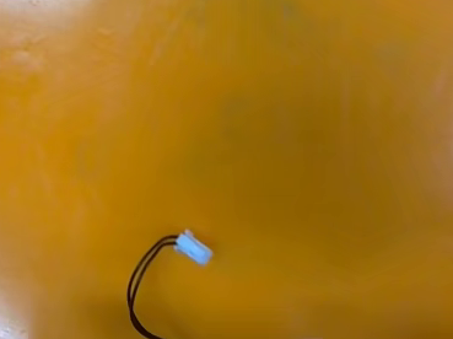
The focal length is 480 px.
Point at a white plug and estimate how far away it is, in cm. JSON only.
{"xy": [192, 248], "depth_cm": 12.3}
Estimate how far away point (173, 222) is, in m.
0.123
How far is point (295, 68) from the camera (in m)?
0.116
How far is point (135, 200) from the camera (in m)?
0.122
